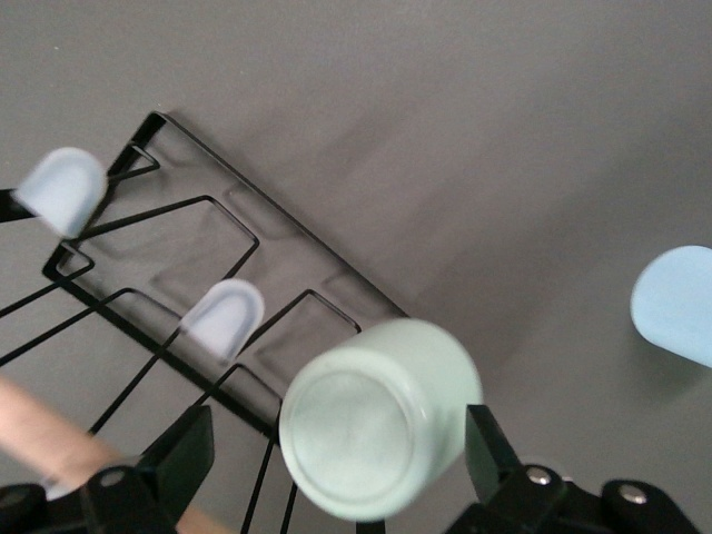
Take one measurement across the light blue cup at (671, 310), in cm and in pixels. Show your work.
Actual size ≈ 6.8 cm
Endpoints: (671, 250), (671, 350)
Size in pixels = 350 - 250 = 100 px
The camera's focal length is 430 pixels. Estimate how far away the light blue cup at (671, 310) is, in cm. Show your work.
Distance from the camera = focal length · actual size / size in pixels = 430 · 6.8 / 100 = 29.2 cm
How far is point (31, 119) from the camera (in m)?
0.264
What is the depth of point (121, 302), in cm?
29.1
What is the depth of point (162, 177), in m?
0.274
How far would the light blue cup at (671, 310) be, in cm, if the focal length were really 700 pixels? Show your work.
Distance from the camera = focal length · actual size / size in pixels = 700 · 6.8 / 100 = 47.6 cm
